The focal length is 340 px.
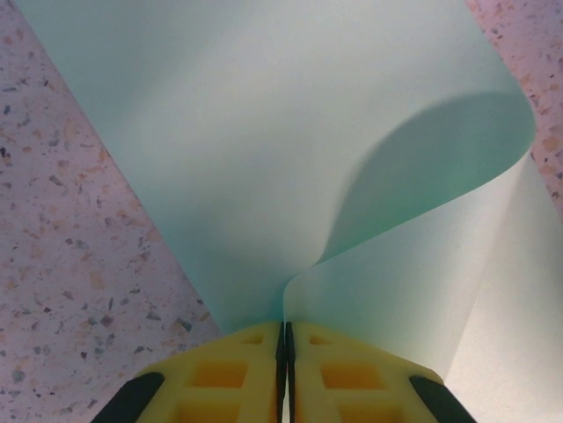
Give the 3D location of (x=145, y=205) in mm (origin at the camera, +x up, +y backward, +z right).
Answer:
(1, -89, -35)

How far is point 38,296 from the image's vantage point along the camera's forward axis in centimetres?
9.0

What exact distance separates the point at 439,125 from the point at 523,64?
2.6 cm

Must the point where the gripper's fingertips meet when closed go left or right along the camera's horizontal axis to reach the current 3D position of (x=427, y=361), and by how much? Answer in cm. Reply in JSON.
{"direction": "right", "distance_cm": 4.0}

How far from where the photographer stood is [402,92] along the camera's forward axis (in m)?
0.088

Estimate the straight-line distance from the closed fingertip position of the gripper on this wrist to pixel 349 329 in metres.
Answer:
0.018

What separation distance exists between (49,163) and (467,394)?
130mm

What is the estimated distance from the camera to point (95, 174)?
0.287 feet

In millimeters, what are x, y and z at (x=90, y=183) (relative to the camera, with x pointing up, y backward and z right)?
(7, -88, -49)

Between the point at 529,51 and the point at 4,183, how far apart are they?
13.9cm

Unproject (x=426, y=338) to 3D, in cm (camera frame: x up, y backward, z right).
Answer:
(-3.5, -9.5, 4.0)

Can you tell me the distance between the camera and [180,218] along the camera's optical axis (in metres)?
0.089

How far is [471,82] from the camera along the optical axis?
3.46 inches

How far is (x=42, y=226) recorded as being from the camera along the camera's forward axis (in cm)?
8.8

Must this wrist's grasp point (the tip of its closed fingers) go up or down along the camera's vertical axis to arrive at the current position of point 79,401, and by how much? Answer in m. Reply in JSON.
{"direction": "down", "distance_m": 0.019}

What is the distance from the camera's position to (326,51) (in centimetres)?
8.6

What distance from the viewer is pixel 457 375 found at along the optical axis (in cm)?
9.6

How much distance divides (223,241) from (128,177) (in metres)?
0.029

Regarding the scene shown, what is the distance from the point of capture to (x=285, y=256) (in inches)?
3.60

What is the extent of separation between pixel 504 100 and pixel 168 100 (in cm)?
8.7

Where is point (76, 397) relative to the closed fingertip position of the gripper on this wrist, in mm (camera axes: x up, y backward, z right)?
(-17, -1, -58)
